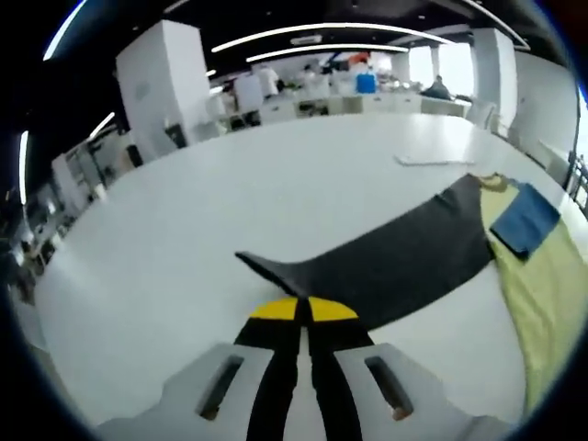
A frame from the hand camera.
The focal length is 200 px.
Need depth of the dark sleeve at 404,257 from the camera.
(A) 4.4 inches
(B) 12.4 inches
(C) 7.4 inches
C
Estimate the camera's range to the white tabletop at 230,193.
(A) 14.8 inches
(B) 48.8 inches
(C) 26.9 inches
A
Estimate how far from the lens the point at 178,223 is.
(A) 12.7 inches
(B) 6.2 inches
A
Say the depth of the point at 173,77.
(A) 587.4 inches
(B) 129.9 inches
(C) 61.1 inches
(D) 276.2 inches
C
